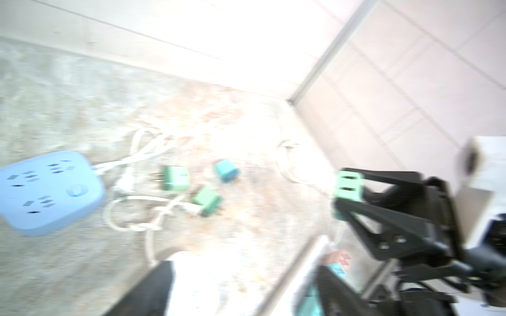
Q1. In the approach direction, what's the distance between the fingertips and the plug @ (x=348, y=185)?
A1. 11.3 cm

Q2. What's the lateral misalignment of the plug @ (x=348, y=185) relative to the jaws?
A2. 12.4 cm right

